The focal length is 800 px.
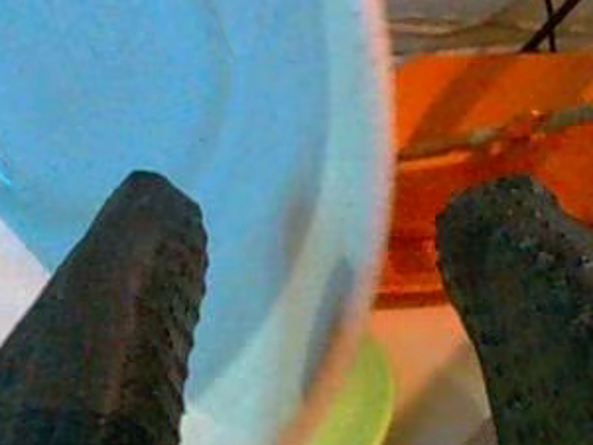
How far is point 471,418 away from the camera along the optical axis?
0.28m

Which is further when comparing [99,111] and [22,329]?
[99,111]

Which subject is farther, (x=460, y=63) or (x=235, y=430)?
(x=460, y=63)

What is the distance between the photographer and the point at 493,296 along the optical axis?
0.09 meters

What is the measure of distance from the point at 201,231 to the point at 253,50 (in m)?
0.04

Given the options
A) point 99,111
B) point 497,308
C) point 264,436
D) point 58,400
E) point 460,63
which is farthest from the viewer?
point 460,63

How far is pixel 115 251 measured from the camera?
0.259 ft

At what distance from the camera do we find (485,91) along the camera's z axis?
1.513 ft

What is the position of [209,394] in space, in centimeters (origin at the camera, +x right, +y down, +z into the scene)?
(-1.5, 3.0, 14.1)

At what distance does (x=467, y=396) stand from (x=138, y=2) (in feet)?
0.66

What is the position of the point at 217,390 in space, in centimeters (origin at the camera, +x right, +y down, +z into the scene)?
(-1.4, 2.9, 14.0)

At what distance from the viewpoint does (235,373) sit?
13.7cm

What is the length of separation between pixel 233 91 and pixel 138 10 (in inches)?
1.00

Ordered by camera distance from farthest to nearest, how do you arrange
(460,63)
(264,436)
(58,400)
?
(460,63) → (264,436) → (58,400)

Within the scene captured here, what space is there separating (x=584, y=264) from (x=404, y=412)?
225 millimetres

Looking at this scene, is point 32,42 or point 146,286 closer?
point 146,286

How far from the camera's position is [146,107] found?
0.498 ft

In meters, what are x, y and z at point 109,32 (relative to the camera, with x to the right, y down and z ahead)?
(-0.036, -0.037, 0.149)

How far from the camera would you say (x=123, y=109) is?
6.09 inches

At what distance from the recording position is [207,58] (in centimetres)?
13.9

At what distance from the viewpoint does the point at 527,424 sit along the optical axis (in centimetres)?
8.1

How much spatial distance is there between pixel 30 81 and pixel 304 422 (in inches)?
3.69
